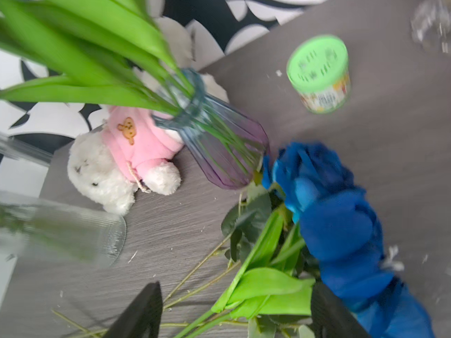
1. If I'm facing the camera, should I look to my left or right of the vase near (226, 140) to find the plush toy?
right
2. Splitting the picture with one vertical line so the plush toy and the vase land on different sides, which side gets the vase: right or left?
right
